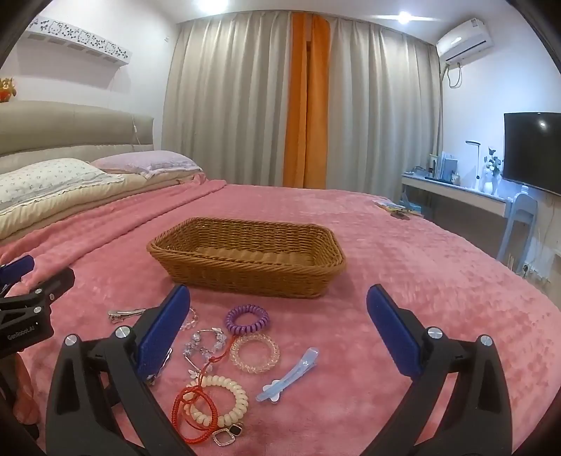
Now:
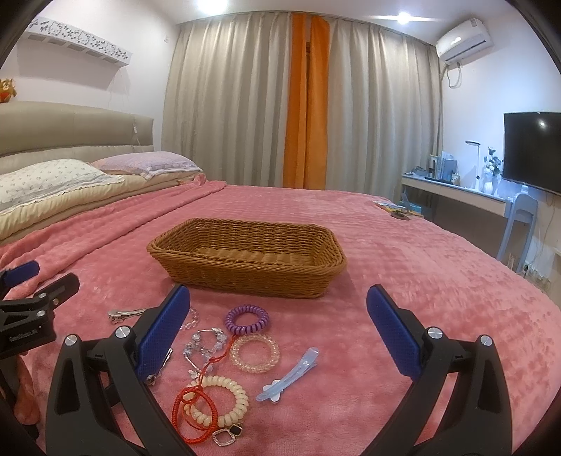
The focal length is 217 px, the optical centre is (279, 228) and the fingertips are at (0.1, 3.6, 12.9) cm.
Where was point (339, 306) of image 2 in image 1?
[339, 306]
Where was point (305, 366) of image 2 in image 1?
[305, 366]
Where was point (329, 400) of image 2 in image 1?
[328, 400]
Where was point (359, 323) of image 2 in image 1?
[359, 323]
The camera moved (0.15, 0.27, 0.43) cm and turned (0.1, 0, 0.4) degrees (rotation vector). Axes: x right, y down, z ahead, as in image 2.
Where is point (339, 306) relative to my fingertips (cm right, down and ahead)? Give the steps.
In image 1: (339, 306)
Lens distortion: small
With the camera's turn undone = (339, 306) rotated by (-0.1, 0, -0.4) degrees = (340, 306)
Disparity in x = 340 − 339 = 1 px, too small to triangulate
Estimated depth ≈ 27.4 cm
Right of the camera ≈ 8.2 cm
Down from the camera ≈ 10.7 cm
Offset = (right, down, depth) − fingertips = (8.2, 10.7, 27.4) − (0.1, 3.6, 12.9) = (8.1, 7.1, 14.5) cm
Between the fingers? no
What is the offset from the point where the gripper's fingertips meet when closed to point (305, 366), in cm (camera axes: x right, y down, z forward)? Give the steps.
In image 1: (305, 366)
Lens distortion: too large to triangulate
Estimated depth ≈ 17.0 cm
Right of the camera ≈ 2.4 cm
Down from the camera ≈ 12.8 cm
Offset = (right, down, depth) − fingertips = (2.4, 12.8, 17.0) − (0.1, 3.6, 12.9) = (2.3, 9.2, 4.1) cm
Between the fingers? no
